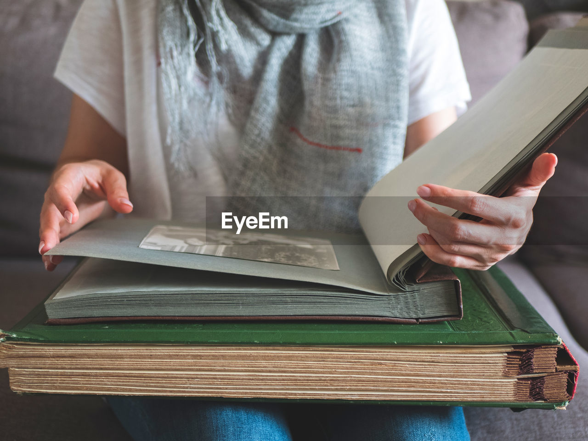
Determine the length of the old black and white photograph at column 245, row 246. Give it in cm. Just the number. 13.5
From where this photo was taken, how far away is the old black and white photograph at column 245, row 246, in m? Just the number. 0.428
